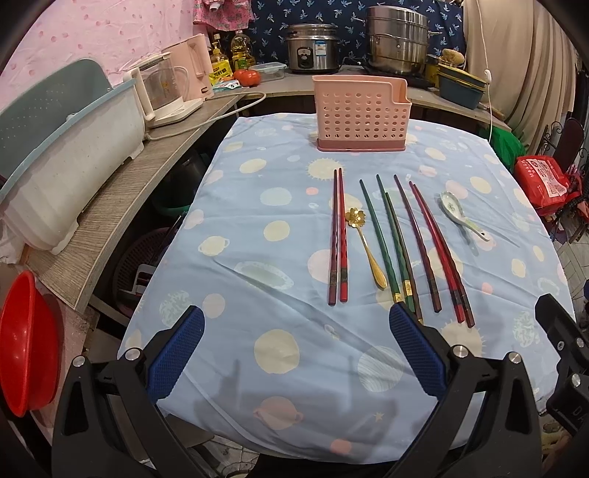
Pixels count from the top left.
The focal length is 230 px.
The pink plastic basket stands 14 cm high.
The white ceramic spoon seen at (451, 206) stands 2 cm high.
